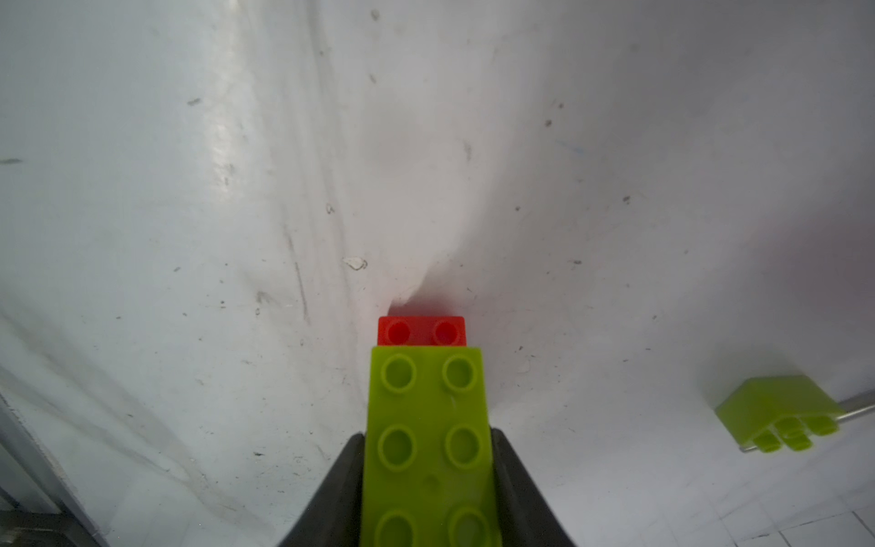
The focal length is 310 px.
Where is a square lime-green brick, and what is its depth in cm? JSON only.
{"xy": [429, 483], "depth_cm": 7.2}
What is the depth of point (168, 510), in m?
0.245
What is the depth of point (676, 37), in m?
0.069
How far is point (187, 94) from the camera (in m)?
0.072
